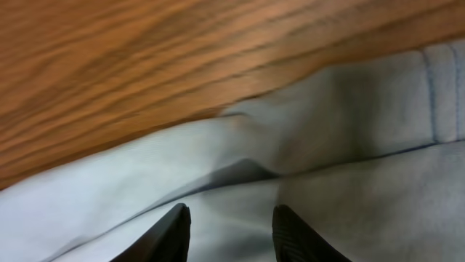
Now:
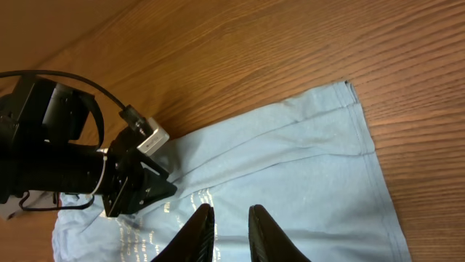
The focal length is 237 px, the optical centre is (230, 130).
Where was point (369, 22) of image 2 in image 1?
out of view
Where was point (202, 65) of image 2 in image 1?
out of view
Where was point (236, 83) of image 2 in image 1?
[117, 53]
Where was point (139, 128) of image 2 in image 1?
out of view
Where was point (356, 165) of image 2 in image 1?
out of view
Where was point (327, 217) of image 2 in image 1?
out of view
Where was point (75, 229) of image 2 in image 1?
out of view
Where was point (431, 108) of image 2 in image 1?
out of view
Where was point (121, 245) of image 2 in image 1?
out of view
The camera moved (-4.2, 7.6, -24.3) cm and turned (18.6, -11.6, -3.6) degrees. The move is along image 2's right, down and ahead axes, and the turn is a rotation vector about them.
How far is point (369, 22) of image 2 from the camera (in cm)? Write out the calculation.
In image 1: out of view, so can't triangulate
Depth ≈ 30.2 cm
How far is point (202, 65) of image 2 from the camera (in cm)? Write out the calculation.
In image 1: out of view, so can't triangulate
Depth ≈ 41.8 cm
